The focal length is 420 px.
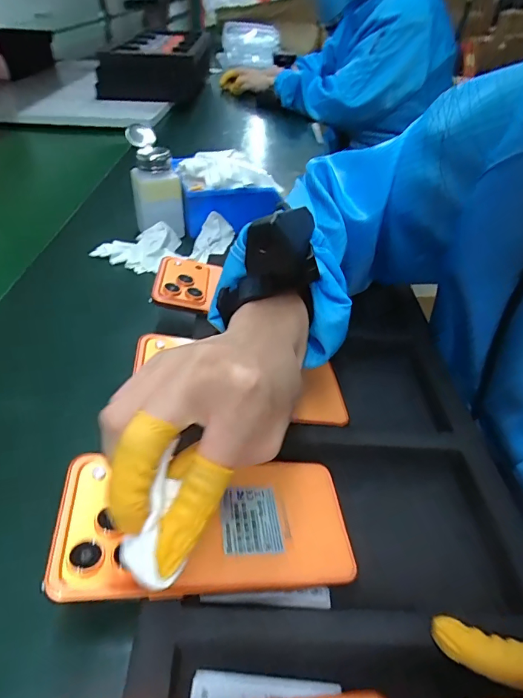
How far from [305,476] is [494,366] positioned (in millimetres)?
163

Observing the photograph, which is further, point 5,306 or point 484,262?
point 5,306

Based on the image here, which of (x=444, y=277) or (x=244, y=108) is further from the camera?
(x=244, y=108)

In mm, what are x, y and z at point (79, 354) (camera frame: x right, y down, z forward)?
(-162, 5, 376)

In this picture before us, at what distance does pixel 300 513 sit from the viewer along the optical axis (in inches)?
10.17

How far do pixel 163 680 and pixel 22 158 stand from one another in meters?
0.992

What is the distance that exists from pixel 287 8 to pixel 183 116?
67.2 centimetres

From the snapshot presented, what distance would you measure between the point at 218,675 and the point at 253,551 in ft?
0.191

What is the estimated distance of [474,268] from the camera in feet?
0.977

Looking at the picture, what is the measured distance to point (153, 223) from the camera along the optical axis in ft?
1.697

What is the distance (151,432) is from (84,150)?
96.2cm

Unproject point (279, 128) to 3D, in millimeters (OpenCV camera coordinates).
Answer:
(40, -481, 921)

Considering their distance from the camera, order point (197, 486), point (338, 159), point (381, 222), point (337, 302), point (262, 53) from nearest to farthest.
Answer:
point (197, 486) → point (337, 302) → point (381, 222) → point (338, 159) → point (262, 53)

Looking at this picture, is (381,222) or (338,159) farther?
(338,159)

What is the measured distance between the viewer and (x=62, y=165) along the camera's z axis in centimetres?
95.9

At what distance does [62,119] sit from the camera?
2.861ft

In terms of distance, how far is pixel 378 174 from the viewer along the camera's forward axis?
323mm

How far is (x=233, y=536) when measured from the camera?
235mm

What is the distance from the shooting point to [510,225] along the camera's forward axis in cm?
26.2

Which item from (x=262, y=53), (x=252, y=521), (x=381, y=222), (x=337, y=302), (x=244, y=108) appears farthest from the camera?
(x=262, y=53)

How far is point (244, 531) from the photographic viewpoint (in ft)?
0.787

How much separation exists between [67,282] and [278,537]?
353 mm

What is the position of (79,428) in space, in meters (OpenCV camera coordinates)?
(-0.148, 0.065, 0.344)
